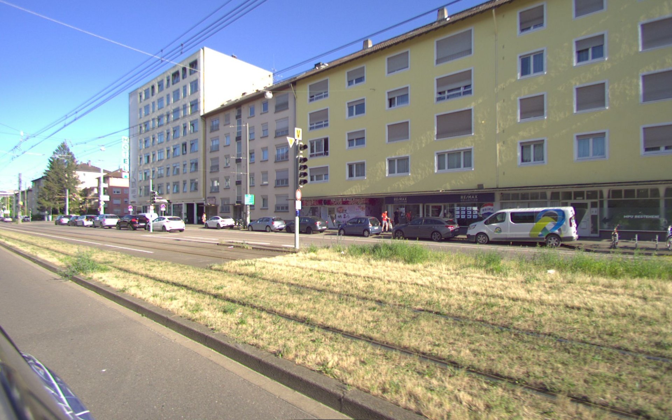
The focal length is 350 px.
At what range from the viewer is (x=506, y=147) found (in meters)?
23.4

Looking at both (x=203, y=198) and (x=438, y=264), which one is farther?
(x=203, y=198)

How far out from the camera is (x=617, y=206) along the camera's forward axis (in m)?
24.1

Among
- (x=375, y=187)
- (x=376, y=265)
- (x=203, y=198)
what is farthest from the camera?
(x=203, y=198)

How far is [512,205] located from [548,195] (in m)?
2.25

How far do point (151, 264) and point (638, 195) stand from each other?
94.6 ft

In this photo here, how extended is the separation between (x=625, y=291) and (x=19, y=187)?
7770cm

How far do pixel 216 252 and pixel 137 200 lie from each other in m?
60.9

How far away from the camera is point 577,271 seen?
7734 millimetres

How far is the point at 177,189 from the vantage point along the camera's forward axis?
5513 cm

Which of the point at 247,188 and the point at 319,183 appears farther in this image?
the point at 247,188

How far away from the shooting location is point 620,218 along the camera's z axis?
1946 cm

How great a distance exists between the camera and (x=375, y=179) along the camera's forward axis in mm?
30404

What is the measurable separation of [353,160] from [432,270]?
78.5ft

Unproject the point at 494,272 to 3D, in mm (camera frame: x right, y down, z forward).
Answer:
(3792, 1440, 8082)

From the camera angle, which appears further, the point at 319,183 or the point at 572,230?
the point at 319,183

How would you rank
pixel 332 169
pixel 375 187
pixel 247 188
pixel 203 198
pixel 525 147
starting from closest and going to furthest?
pixel 525 147, pixel 375 187, pixel 332 169, pixel 247 188, pixel 203 198

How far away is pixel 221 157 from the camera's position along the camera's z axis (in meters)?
46.9

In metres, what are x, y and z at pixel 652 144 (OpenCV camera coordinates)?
(17.26, -3.38, 18.76)

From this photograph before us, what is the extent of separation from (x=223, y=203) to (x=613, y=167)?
133ft

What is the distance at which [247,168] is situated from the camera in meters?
43.0

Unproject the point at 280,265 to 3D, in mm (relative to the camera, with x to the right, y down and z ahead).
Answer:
(-1416, 1566, 9854)

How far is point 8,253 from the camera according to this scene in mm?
14113
